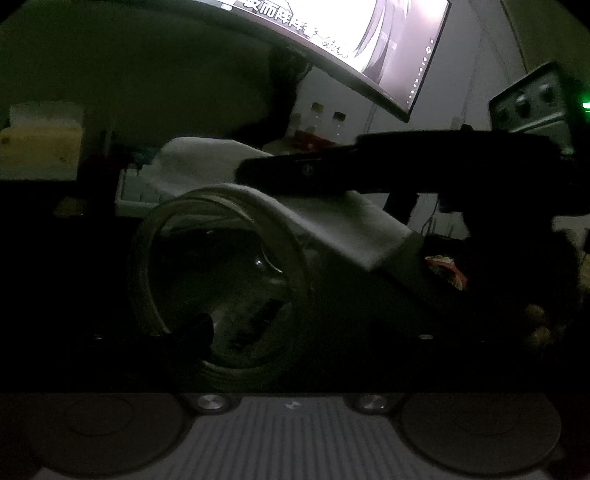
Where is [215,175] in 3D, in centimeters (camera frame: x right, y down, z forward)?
(-4.7, -4.7, 16.3)

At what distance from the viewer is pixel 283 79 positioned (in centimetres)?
54.5

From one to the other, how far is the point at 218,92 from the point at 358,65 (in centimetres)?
30.2

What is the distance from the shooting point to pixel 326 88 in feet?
2.06

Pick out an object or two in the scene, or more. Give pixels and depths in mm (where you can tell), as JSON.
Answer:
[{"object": "green light", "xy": [587, 106]}, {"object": "lit curved monitor", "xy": [350, 33], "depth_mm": 331}, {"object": "clear glass jar", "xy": [221, 280]}, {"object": "white tissue", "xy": [350, 225]}]

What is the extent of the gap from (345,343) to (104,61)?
1.997 ft

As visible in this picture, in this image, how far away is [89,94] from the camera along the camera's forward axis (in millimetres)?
356

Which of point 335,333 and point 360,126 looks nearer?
point 335,333

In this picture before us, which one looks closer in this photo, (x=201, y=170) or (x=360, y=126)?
(x=201, y=170)

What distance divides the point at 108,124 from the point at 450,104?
3.895ft

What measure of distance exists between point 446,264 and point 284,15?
0.48 meters

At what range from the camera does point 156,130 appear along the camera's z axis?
0.47 m

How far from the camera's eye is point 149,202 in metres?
0.28

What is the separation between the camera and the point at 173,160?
0.534 feet

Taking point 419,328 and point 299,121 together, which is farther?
point 299,121

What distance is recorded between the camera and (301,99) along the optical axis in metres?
0.61

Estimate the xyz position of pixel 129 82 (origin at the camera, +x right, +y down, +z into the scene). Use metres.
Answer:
(-0.316, -0.329, 0.393)

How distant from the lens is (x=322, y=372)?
0.16m
